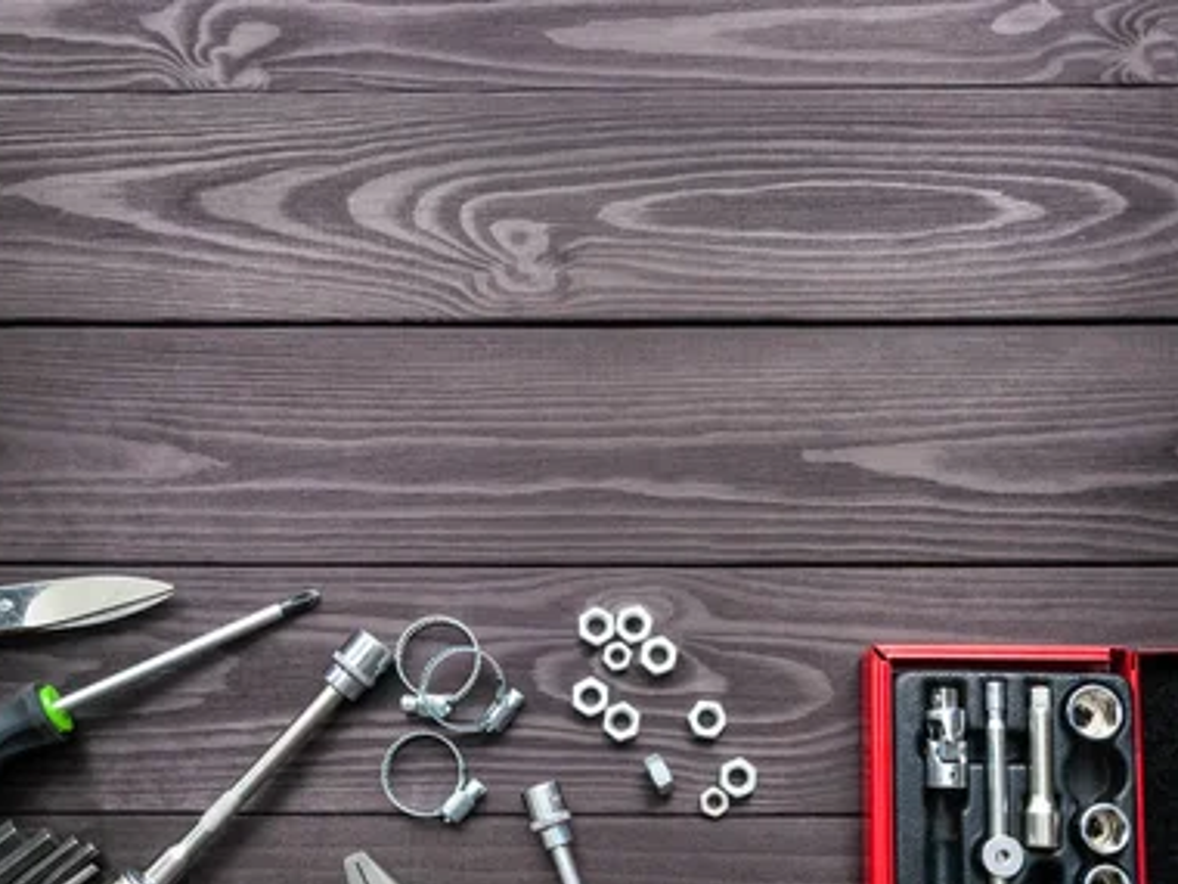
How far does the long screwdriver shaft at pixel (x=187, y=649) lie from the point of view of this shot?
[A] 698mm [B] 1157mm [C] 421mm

A

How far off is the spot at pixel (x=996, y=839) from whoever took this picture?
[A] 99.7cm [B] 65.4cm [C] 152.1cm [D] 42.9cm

B

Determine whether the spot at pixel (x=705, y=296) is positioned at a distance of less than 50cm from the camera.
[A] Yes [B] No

B

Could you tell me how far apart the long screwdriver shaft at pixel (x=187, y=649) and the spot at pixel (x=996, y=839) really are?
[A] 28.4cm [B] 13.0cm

A

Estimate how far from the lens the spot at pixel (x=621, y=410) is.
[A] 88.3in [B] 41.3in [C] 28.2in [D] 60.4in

C

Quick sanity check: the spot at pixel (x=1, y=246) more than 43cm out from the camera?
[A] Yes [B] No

A

